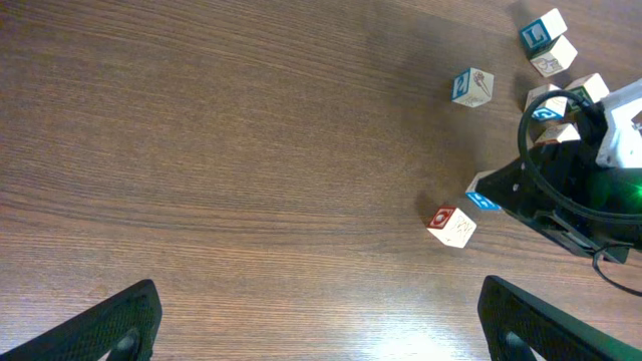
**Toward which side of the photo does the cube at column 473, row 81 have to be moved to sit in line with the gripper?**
left

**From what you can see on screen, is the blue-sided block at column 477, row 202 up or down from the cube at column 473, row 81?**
down

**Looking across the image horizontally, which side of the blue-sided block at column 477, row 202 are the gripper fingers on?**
left

